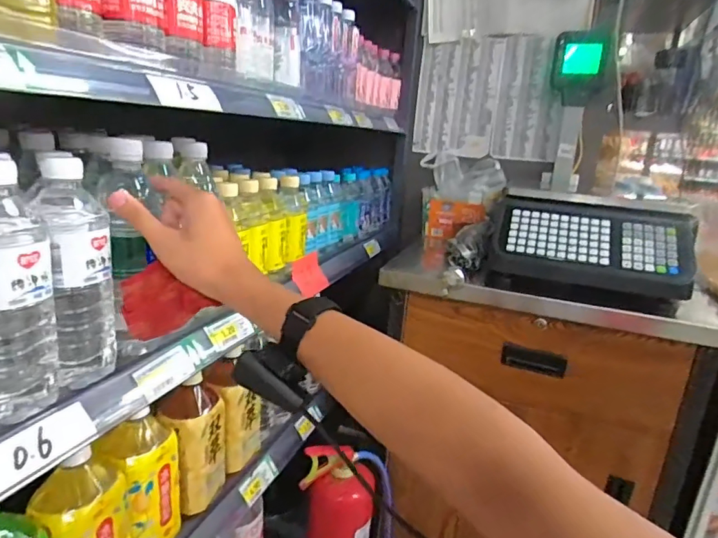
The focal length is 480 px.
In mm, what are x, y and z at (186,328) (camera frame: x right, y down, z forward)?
(-210, 72, 586)

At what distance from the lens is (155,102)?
0.45 meters

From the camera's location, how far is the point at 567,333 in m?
0.83

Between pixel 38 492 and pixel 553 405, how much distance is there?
79.6cm

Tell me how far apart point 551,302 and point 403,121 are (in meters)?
0.72

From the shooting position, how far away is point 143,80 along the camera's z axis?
444 millimetres

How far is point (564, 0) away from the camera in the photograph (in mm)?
1179

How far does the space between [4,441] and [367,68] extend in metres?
0.96

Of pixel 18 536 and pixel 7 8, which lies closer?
pixel 7 8

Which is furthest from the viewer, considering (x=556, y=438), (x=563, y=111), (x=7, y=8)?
(x=563, y=111)

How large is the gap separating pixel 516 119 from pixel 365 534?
105.3 centimetres

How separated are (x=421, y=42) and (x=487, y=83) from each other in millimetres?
204

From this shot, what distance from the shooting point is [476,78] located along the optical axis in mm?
1276

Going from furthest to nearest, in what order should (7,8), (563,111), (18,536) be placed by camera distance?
(563,111) → (18,536) → (7,8)

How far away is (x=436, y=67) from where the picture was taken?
1.29 meters

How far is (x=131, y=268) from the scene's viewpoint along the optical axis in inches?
19.57

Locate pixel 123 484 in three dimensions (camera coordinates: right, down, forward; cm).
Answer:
(-26.4, 24.2, 54.1)

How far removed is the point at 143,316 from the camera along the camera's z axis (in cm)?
46.5

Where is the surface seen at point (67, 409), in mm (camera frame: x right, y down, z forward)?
(-262, 126, 433)

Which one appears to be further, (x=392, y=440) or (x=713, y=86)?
(x=713, y=86)

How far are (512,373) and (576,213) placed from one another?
31.7 centimetres

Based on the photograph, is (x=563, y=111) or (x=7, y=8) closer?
(x=7, y=8)

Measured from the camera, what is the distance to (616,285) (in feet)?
2.60
